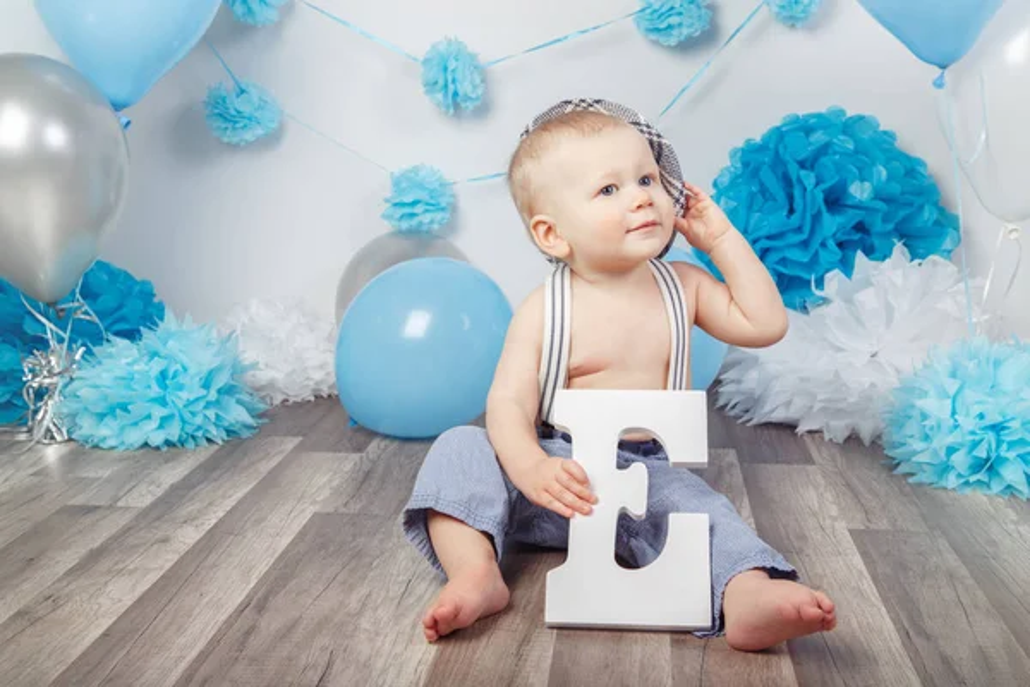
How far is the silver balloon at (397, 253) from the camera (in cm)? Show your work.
Edges: (335, 319), (465, 255)
Physical span ≈ 31.2 cm
Apparent span = √((465 - 335)² + (319 - 255)²) = 145 px
Focal length ≈ 1210 px
Distance = focal length · physical span / apparent span = 1210 · 31.2 / 145 = 260.4 cm
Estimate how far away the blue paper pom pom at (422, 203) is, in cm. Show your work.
Edges: (384, 199), (455, 199)
Physical span ≈ 15.8 cm
Apparent span = 455 - 384 = 71 px
Distance = focal length · physical span / apparent span = 1210 · 15.8 / 71 = 269.3 cm
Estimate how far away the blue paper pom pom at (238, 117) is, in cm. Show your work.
Edges: (205, 113), (282, 113)
Physical span ≈ 17.0 cm
Apparent span = 282 - 205 = 77 px
Distance = focal length · physical span / apparent span = 1210 · 17.0 / 77 = 267.1 cm
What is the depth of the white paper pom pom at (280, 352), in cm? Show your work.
Edges: (224, 328), (335, 329)
Physical span ≈ 23.4 cm
Apparent span = √((335 - 224)² + (329 - 328)²) = 111 px
Distance = focal length · physical span / apparent span = 1210 · 23.4 / 111 = 255.1 cm
